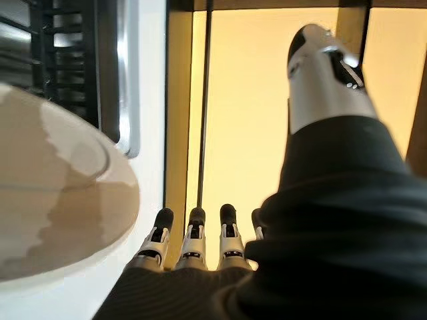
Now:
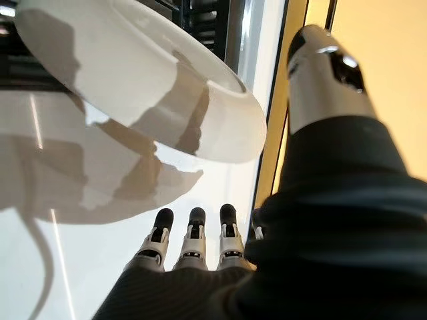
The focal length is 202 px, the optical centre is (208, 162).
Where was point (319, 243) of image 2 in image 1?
on the gripper
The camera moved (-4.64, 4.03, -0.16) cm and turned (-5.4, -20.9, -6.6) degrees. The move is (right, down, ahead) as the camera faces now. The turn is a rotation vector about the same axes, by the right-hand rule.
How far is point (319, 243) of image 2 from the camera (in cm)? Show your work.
In image 1: it moves with the camera, so can't triangulate
Estimated depth ≈ 4.7 cm
